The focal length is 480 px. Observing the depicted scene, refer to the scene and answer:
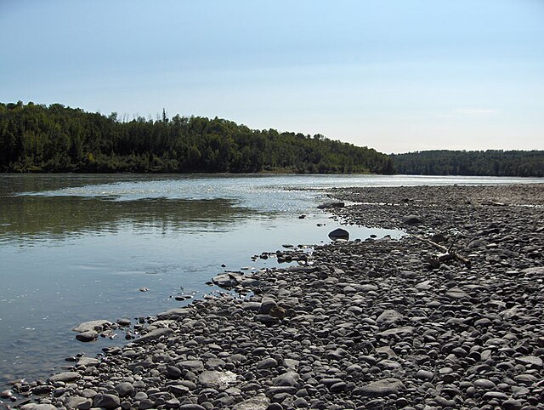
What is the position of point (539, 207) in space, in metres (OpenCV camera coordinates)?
(18.02, 0.20, 32.56)

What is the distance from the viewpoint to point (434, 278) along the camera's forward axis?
1218 centimetres

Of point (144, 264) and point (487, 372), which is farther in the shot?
point (144, 264)

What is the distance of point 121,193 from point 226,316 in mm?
47089

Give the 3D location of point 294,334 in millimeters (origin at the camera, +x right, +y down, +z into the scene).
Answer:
(404, 2327, 8672)

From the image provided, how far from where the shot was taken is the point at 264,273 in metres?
14.0

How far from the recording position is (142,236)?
22.4m

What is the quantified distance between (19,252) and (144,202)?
24.7 metres

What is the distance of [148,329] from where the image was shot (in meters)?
9.34

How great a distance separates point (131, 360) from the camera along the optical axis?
798 centimetres

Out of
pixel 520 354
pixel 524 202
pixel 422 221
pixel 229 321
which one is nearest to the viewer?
pixel 520 354

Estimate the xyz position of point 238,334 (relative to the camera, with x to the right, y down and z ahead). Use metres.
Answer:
(-0.62, 2.38, 8.86)

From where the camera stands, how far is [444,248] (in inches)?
624

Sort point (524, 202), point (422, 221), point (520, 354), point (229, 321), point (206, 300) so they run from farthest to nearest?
point (524, 202)
point (422, 221)
point (206, 300)
point (229, 321)
point (520, 354)

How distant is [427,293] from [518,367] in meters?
4.17

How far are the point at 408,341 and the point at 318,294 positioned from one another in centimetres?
357

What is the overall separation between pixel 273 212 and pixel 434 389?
29395 millimetres

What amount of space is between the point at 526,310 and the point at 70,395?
7.70 metres

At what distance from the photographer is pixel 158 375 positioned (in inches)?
284

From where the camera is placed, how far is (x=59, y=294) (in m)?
12.1

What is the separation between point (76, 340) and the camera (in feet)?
29.4

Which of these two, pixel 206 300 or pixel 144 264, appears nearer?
pixel 206 300

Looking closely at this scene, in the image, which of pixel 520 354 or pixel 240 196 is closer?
pixel 520 354
